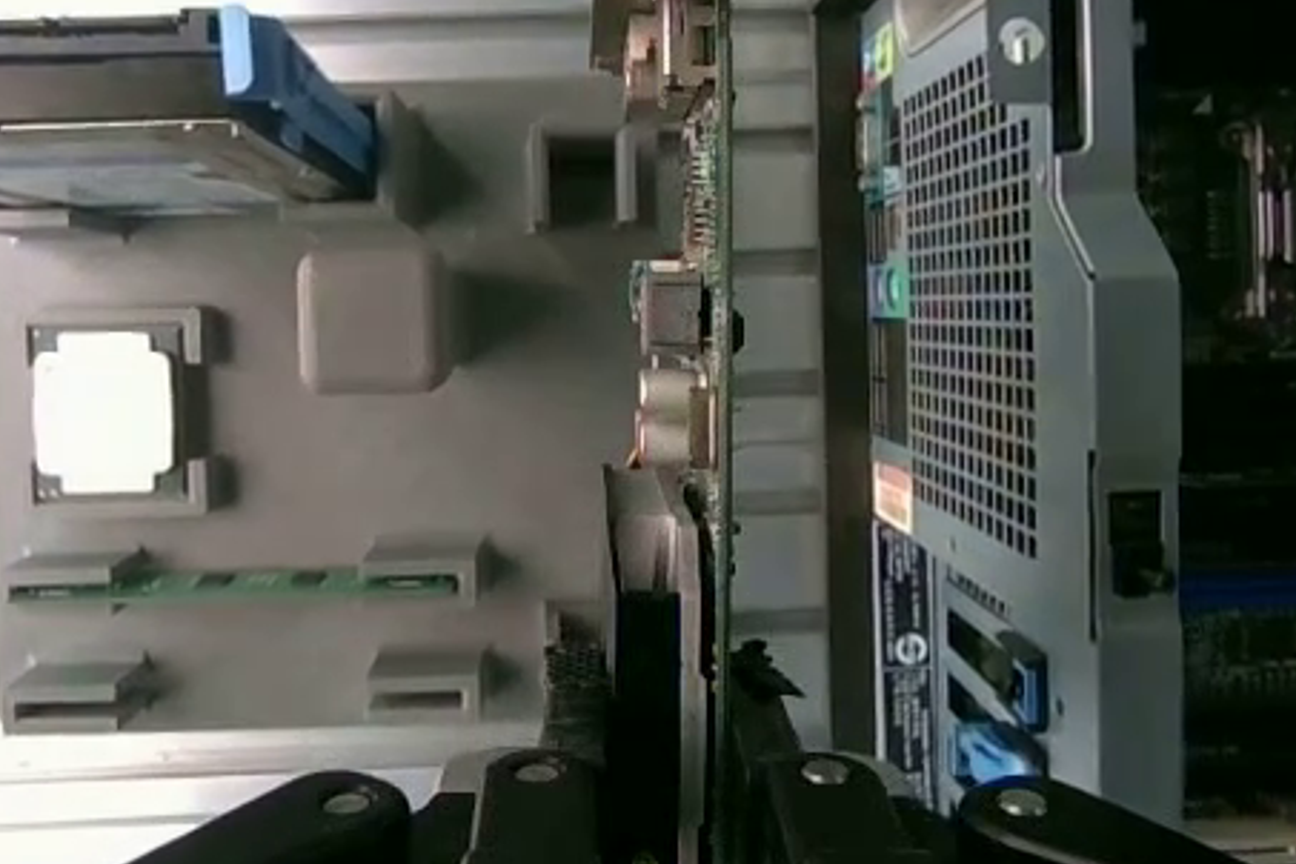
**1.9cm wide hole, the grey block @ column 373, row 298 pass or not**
Nope

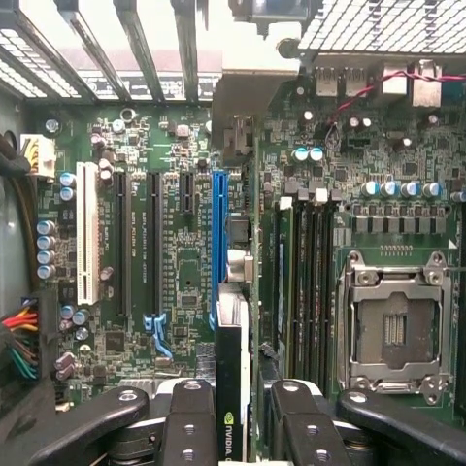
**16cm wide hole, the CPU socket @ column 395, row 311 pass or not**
Yep

